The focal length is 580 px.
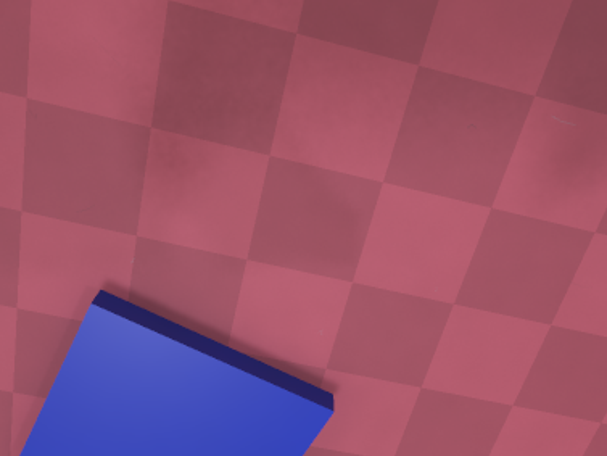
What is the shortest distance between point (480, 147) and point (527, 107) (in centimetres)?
1.6

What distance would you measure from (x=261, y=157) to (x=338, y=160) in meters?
0.022

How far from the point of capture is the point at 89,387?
7.33 inches

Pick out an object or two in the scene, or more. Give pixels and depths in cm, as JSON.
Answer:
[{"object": "tile", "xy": [166, 432], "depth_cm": 19.3}]

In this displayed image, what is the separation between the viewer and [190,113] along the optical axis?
0.162 metres

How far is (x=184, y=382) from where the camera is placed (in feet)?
0.608

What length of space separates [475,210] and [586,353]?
0.219 ft

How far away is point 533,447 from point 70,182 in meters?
0.180

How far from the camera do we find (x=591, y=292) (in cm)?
18.2

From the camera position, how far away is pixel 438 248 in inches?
6.97

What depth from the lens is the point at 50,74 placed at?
159 mm

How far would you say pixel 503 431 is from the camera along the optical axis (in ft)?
0.668

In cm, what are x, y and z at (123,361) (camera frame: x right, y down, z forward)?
(-5.6, 4.2, 18.2)

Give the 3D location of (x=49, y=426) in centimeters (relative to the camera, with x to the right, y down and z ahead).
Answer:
(-8.4, 6.5, 19.2)

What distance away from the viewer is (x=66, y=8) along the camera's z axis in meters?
0.152
